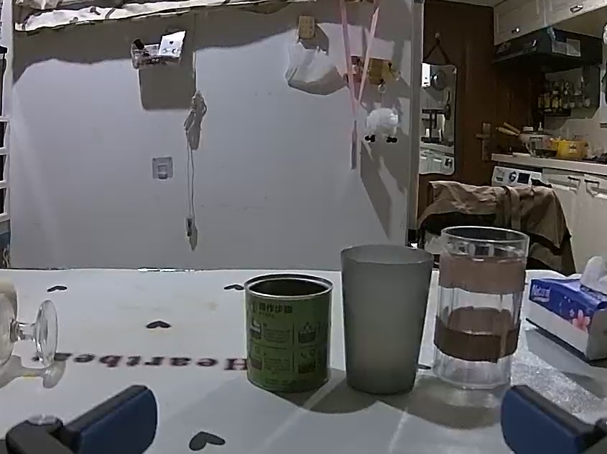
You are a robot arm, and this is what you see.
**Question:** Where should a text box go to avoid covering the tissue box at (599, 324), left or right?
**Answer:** left

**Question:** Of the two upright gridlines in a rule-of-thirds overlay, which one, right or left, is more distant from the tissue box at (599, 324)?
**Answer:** left

